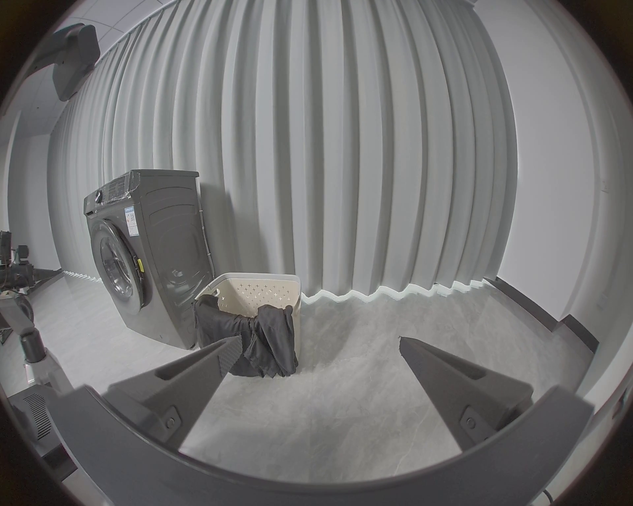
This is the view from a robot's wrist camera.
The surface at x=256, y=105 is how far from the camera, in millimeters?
795

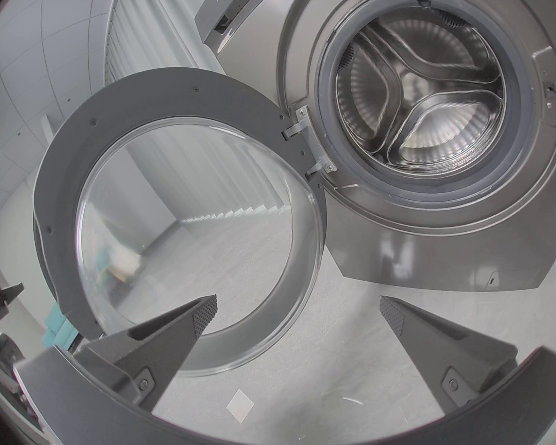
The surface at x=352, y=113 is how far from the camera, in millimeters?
464

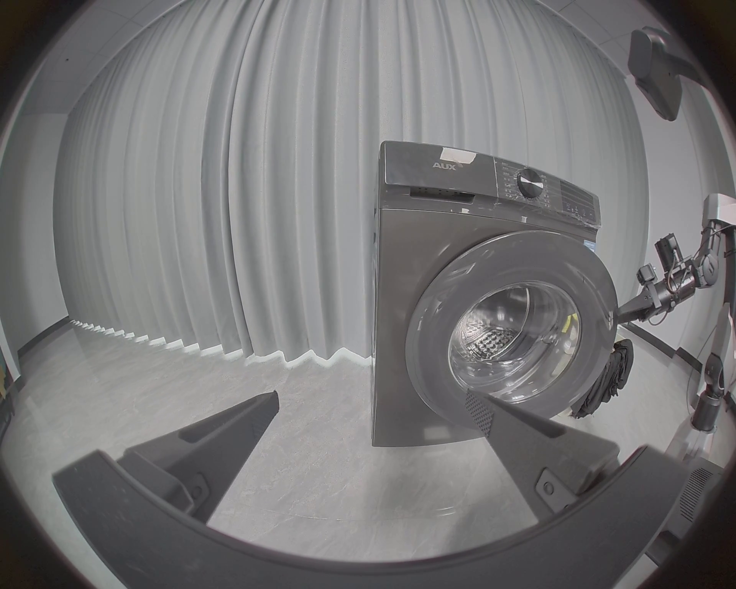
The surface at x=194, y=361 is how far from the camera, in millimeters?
915

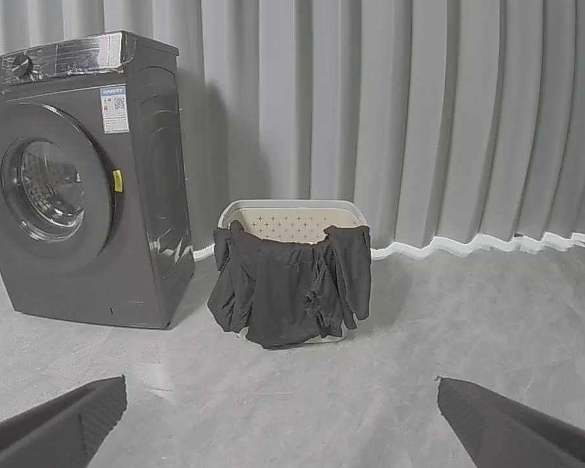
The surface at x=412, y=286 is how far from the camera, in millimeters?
1249

